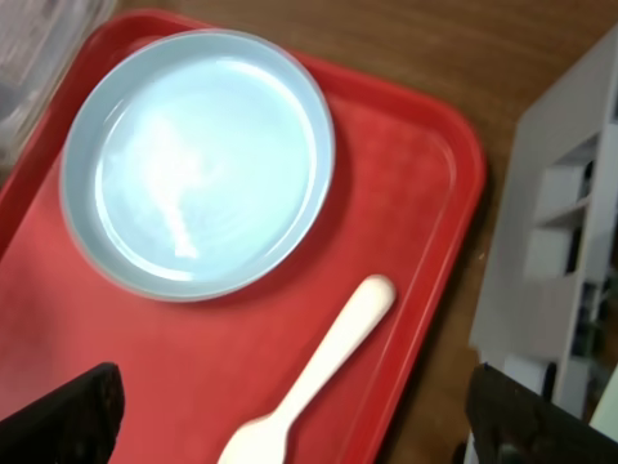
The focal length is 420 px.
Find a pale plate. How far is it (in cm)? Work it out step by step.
Location: (196, 163)
Edge pixels: (106, 274), (287, 56)
Size in the image = √((287 − 106)² + (274 − 56)²) = 283 px
Physical size ≈ 18.5 cm
Distance from the camera = focal length × physical size / size in the image = 420 × 18.5 / 283 = 27.5 cm
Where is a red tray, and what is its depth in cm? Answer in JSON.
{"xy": [28, 337], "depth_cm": 28.4}
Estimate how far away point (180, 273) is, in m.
0.274
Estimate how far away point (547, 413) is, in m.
0.069
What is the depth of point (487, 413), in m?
0.086
